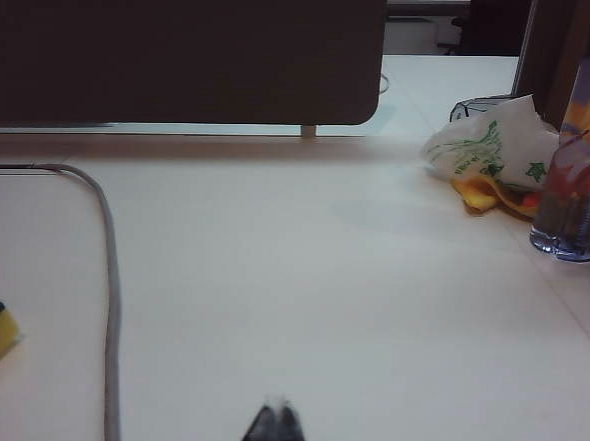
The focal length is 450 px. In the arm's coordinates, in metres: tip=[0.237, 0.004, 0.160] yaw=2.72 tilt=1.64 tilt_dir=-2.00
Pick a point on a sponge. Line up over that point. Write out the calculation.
Sponge: at (4, 330)
Where the gripper would land: below the picture
Gap right in the picture ≈ -0.203 m
Gap up in the picture ≈ 0.164 m
Picture right, in the arm's axes = (cos(yaw), sin(yaw)) = (cos(2.72), sin(2.72)) = (-0.912, 0.409)
Picture up, in the arm's axes = (-sin(yaw), cos(yaw)) = (-0.409, -0.912)
Move = gap right · picture right + gap up · picture up = -0.203 · (-0.912, 0.409) + 0.164 · (-0.409, -0.912) = (0.118, -0.233) m
New position = tip + move = (0.237, 0.004) + (0.118, -0.233) = (0.355, -0.229) m
Distance to move = √(0.118² + (-0.233)²) = 0.261 m
Lined up to begin with (within 0.02 m)? 0.261 ≥ 0.02, so no
